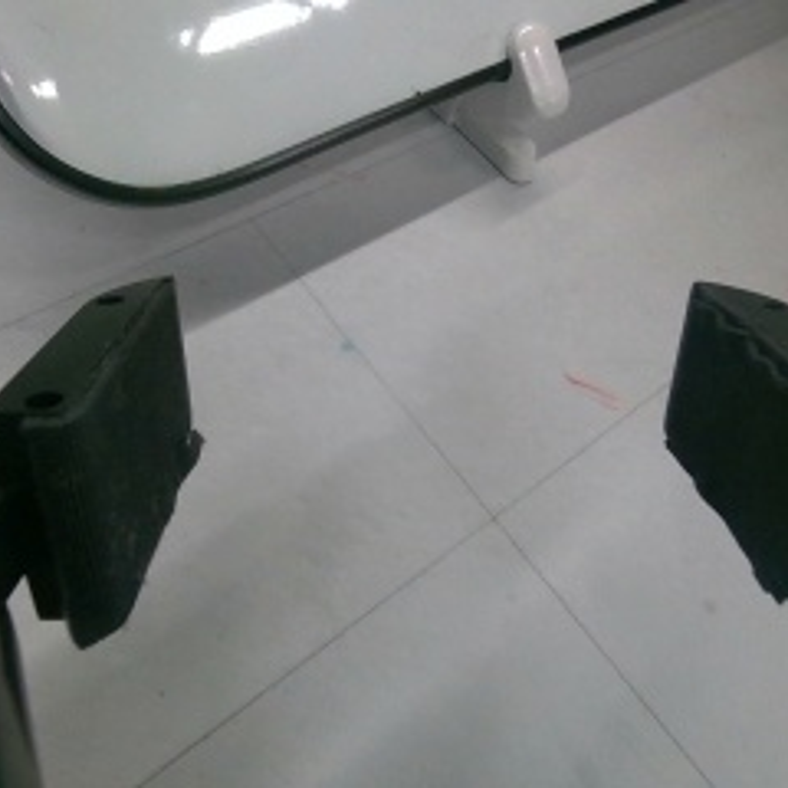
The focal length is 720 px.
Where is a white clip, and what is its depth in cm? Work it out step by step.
Position in the image: (490, 113)
Endpoints: (483, 155), (560, 57)
Size in the image = √((560 - 483)² + (155 - 57)²) = 125 px
Real size ≈ 3.3 cm
Distance from the camera = focal length × real size / size in the image = 720 × 3.3 / 125 = 19.0 cm
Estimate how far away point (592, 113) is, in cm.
21.7
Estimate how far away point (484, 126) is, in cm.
19.3
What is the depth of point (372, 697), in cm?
12.7
